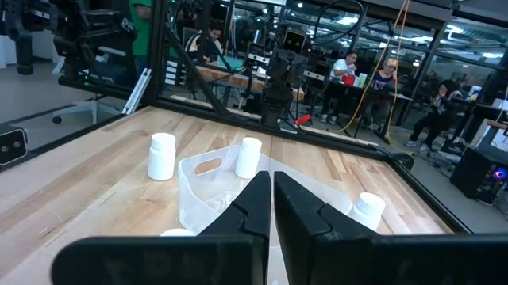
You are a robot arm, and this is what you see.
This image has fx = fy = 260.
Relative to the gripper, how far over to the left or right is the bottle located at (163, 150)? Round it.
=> Left: 15 centimetres
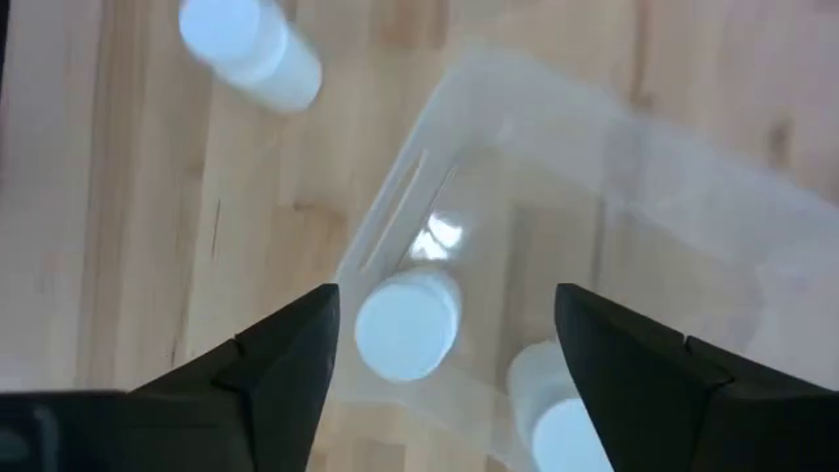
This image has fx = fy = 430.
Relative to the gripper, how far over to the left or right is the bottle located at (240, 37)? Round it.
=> Left: 8 centimetres
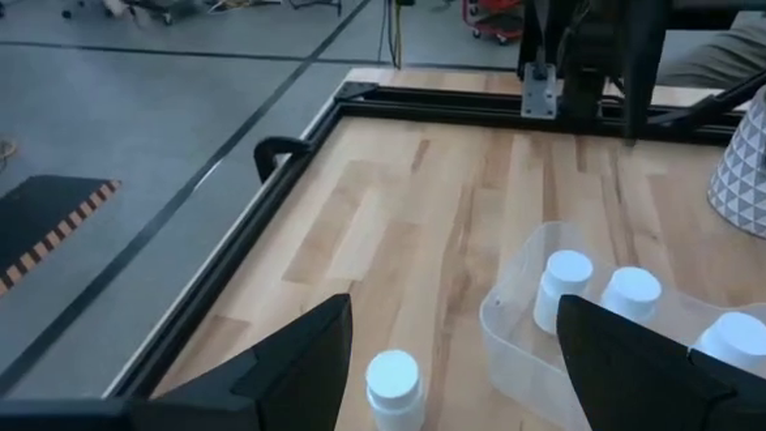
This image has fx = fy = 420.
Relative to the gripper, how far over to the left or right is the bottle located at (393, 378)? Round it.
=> Left: 3 centimetres
